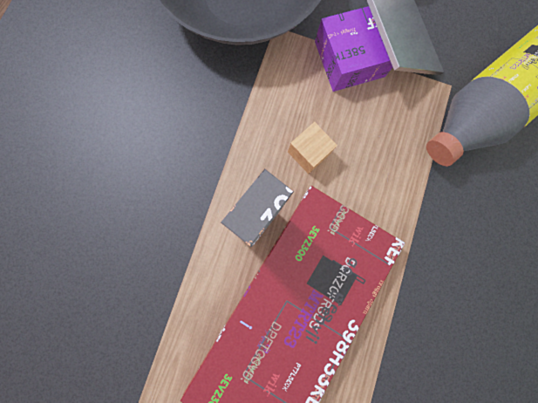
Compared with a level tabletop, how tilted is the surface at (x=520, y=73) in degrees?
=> 19
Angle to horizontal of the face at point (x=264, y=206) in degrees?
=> 0
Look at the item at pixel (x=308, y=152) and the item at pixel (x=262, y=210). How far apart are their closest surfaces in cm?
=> 5.0
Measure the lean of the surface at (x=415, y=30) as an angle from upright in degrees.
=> 57
